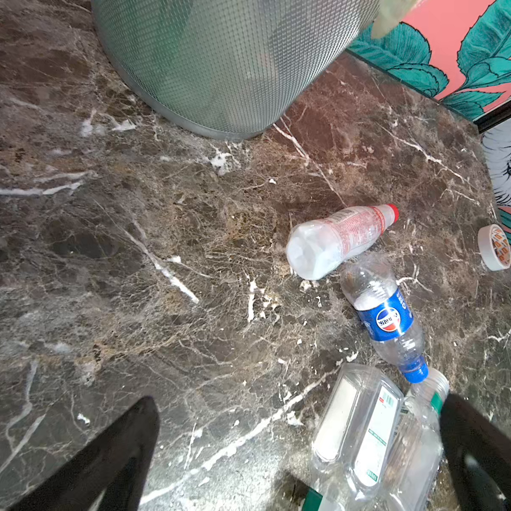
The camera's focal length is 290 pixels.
The distance from the fingertips to the blue-labelled bottle at (387, 320) is 0.256 m.
Horizontally, the red cap at (392, 214) is offset from the gripper to the right.
For the fingertips to be even with the red cap at (392, 214), the arm must advance 0.323 m.
